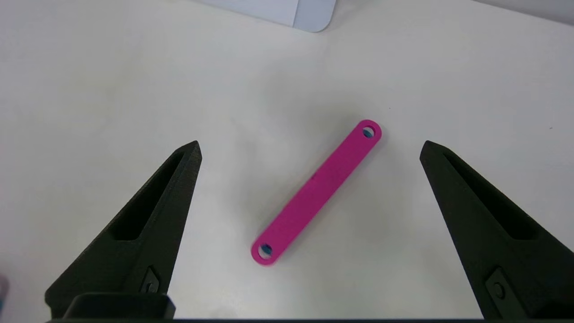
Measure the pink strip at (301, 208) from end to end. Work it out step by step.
Physical size ~ 13.1 cm
Endpoints: (256, 261), (376, 123)
Apparent size = sqrt((376 - 256)**2 + (261 - 123)**2) = 183 px
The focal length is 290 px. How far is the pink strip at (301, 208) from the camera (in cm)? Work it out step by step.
Depth = focal length * physical size / apparent size = 290 * 13.1 / 183 = 20.8 cm
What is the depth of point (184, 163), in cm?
11.0
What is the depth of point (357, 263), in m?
0.210
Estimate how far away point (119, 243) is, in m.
0.076
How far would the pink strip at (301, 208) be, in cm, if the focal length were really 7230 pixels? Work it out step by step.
Depth = focal length * physical size / apparent size = 7230 * 13.1 / 183 = 517.6 cm
